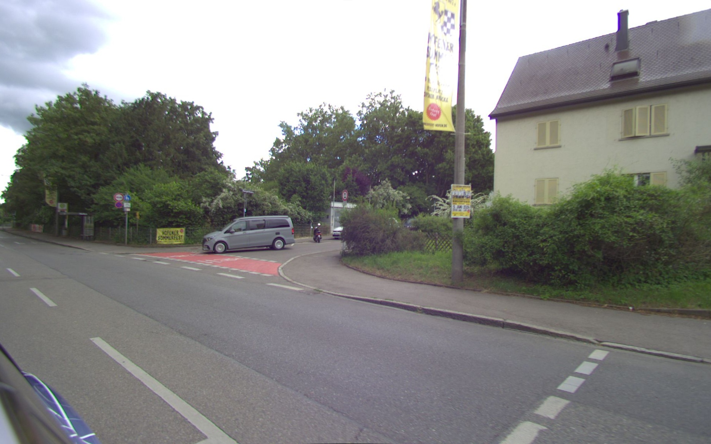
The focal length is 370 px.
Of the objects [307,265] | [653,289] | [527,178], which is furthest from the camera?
[527,178]

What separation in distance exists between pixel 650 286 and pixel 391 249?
7.90m

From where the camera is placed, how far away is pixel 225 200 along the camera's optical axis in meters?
25.1

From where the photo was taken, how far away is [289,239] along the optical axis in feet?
70.6

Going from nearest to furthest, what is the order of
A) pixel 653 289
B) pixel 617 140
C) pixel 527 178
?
1. pixel 653 289
2. pixel 617 140
3. pixel 527 178

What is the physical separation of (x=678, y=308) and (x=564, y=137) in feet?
46.0

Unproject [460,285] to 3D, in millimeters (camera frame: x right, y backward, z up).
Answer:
(2828, -9439, -1621)

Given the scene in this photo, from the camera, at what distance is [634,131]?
16.4 metres

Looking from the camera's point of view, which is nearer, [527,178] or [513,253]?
[513,253]

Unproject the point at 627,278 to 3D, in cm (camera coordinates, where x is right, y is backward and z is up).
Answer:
(583, -776, -117)

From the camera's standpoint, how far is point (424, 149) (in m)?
48.7

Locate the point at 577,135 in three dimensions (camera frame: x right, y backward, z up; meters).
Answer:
(11.10, -18.06, 4.05)

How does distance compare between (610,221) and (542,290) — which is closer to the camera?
(610,221)

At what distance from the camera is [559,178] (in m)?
18.5

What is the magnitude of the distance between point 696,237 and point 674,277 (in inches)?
34.8

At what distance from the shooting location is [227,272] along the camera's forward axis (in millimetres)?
13990

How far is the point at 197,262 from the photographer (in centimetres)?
1748

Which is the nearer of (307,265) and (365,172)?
(307,265)

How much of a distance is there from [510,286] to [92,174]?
35.7 metres

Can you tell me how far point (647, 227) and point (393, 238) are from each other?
8716mm

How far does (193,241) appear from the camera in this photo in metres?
24.5

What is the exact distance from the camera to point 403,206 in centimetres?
4063

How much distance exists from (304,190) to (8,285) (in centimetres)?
2235
